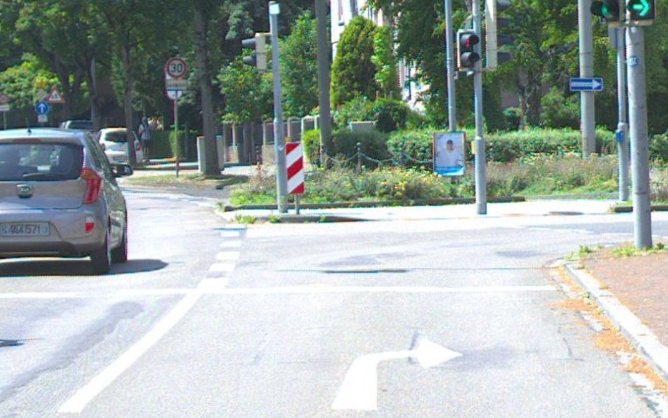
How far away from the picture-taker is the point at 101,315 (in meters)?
23.3

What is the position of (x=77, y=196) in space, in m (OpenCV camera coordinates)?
(-2.52, -0.13, 28.49)

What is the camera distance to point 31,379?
17512 millimetres

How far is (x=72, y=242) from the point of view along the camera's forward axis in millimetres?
28399

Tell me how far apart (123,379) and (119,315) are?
5.79m

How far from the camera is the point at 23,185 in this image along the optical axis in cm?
2848

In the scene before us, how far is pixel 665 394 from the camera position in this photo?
16084 millimetres

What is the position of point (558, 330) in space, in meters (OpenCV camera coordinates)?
(1.62, 0.87, 20.76)

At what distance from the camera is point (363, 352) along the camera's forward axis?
19.2m

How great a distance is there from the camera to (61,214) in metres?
28.5

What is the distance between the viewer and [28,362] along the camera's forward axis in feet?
62.2

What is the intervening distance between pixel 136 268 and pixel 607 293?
6.18 m

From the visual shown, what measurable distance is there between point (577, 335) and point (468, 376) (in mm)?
2918

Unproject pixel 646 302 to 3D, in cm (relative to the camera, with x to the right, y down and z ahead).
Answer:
(244, 73, 2245)

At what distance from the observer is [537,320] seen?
71.1 ft
